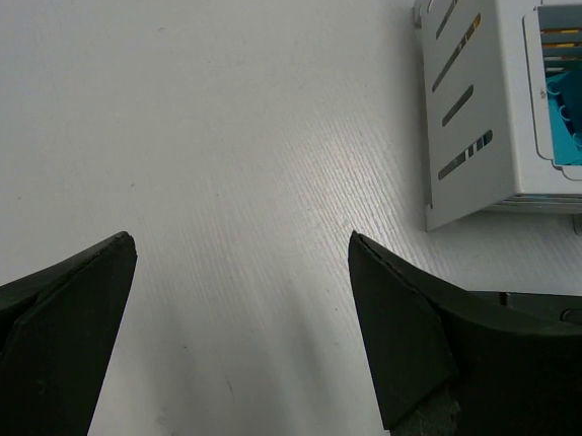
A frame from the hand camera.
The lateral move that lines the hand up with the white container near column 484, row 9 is 0.116 m to the right.
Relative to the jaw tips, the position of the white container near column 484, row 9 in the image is higher.
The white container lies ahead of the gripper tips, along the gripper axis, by 0.112 m.
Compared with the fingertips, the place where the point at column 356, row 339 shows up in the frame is lower.
